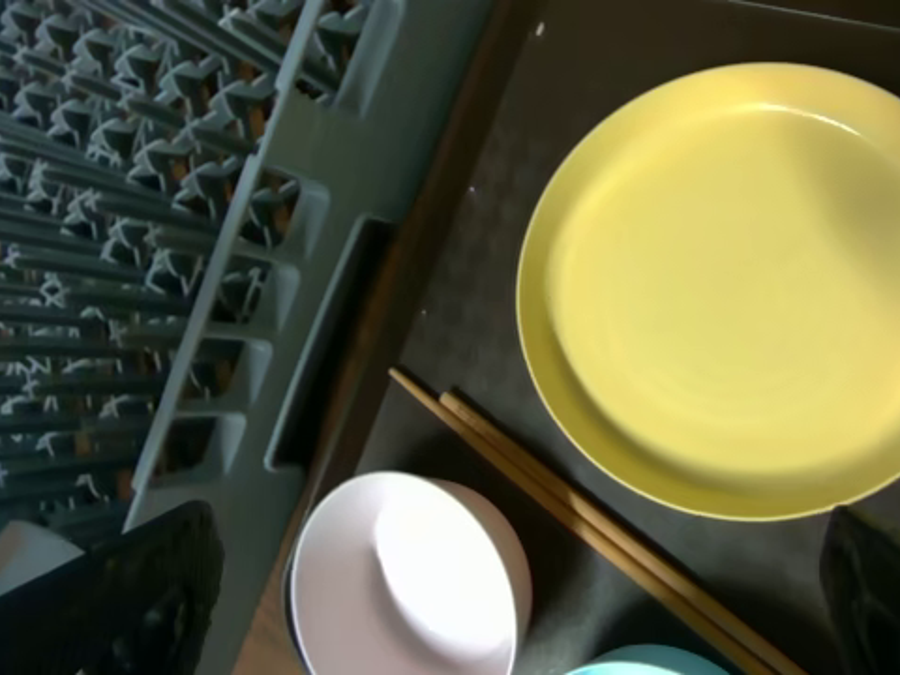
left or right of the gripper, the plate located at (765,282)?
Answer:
right
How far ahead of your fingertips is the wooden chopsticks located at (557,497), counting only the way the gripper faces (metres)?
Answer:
0.159
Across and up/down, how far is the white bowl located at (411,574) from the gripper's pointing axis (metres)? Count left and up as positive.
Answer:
0.055, -0.175
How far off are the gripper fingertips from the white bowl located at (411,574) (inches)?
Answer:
9.7
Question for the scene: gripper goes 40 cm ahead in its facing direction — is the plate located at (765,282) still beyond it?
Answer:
No.
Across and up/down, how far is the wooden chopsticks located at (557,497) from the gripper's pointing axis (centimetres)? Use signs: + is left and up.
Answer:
-2.0, -11.9
